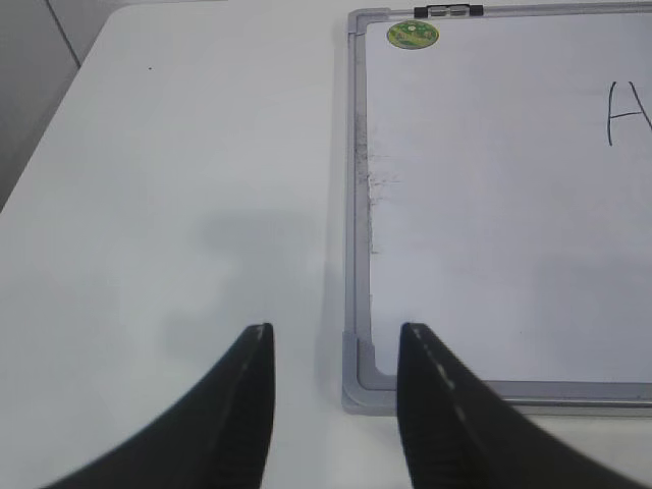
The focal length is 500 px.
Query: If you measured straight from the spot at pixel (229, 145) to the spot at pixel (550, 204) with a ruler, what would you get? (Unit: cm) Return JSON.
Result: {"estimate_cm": 28.5}
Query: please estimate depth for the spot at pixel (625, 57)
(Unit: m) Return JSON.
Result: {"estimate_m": 0.514}
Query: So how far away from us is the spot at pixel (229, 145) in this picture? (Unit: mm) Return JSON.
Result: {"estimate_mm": 474}
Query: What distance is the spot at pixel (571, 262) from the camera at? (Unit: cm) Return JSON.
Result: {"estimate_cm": 36.7}
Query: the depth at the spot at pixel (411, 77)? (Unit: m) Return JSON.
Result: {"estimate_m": 0.517}
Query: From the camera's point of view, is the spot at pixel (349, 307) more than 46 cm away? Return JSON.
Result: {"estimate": false}
